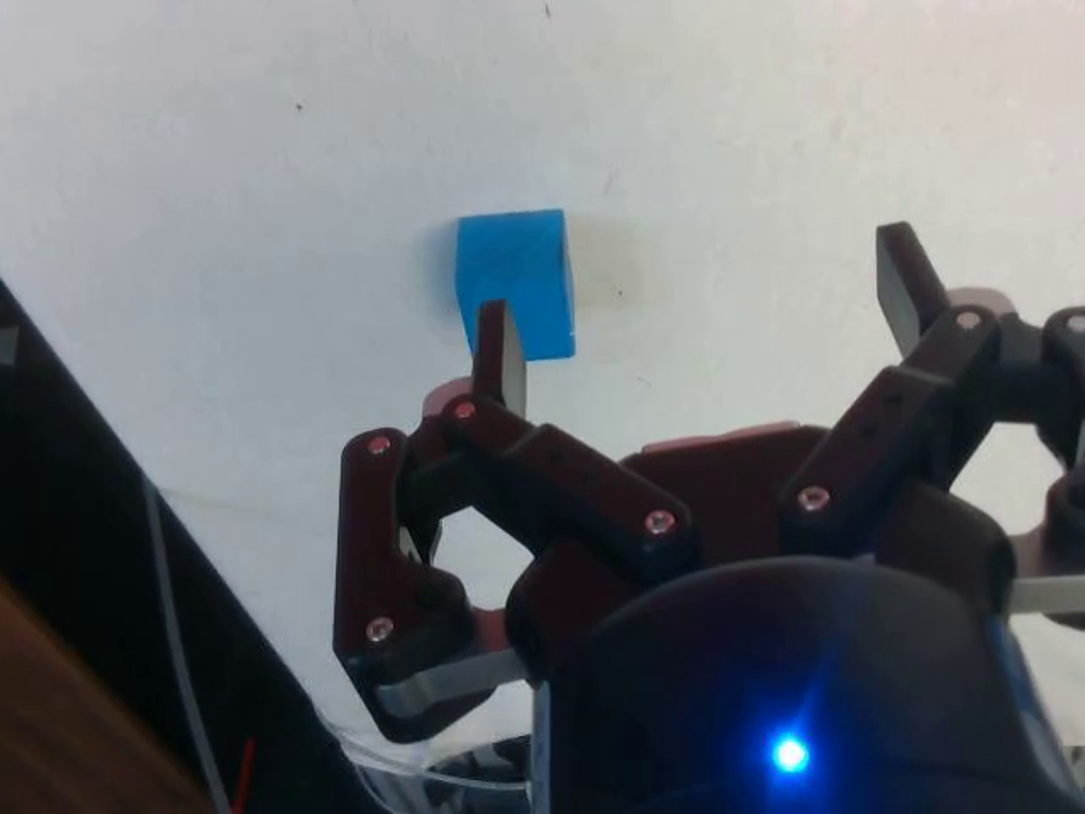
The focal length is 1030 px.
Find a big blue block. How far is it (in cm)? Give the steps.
Location: (514, 253)
Edges: (456, 291), (571, 283)
Size in the image = √((571 − 456)² + (291 − 283)²) = 115 px
Physical size ≈ 5.1 cm
Distance from the camera = focal length × physical size ÷ size in the image = 1030 × 5.1 ÷ 115 = 45.7 cm
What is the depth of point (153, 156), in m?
0.461
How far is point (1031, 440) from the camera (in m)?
0.592
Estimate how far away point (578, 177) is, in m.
0.467
